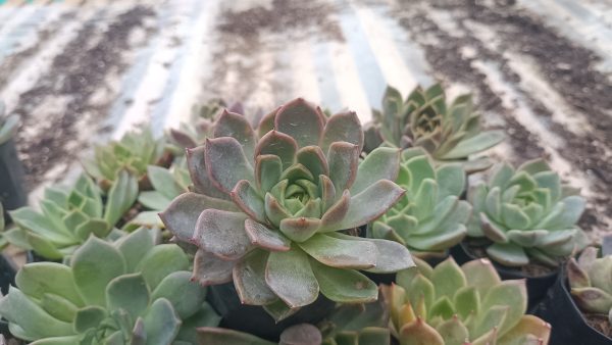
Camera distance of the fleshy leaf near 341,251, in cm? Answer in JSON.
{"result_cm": 32.1}
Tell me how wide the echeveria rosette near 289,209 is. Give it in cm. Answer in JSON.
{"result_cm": 9.5}
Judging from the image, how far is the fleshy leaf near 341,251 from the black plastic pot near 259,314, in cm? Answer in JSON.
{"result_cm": 5.4}
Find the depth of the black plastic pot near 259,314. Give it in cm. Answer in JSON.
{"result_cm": 35.0}
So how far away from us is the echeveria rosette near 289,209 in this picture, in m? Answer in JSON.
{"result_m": 0.332}
